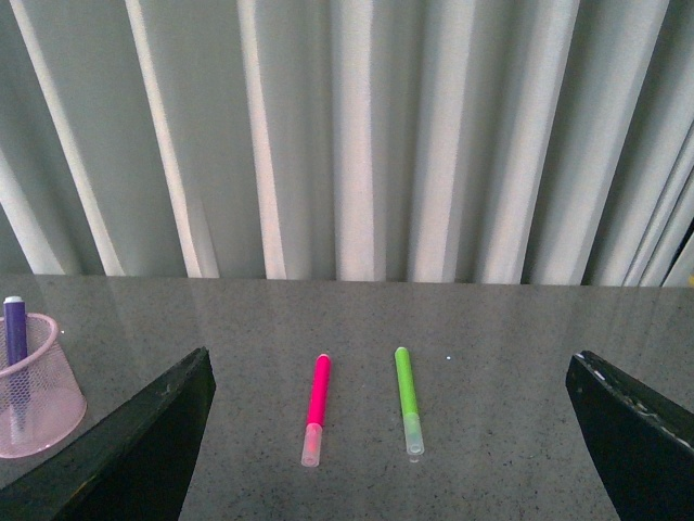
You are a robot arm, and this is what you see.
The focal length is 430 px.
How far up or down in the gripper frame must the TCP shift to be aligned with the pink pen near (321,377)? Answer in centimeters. down 26.1
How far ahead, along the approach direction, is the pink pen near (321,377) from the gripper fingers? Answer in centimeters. 26.1
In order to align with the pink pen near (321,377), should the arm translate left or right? left
